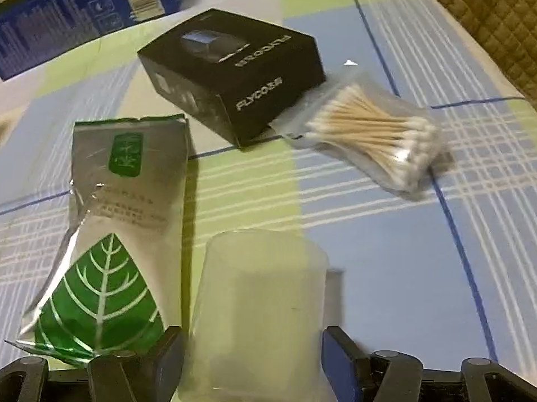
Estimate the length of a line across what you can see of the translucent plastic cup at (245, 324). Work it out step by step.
Physical size: about 4.2 cm
Opposite edges: (192, 319), (320, 331)
Size in the image = sqrt((320 - 192)^2 + (331 - 319)^2) = 129 px
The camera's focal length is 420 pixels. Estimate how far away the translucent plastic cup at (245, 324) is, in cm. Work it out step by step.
Distance = focal length * physical size / size in the image = 420 * 4.2 / 129 = 13.7 cm
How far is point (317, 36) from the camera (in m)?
0.335
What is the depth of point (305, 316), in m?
0.133
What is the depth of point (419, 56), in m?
0.285
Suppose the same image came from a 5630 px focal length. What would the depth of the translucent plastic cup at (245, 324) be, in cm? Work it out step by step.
Distance = focal length * physical size / size in the image = 5630 * 4.2 / 129 = 183.3 cm
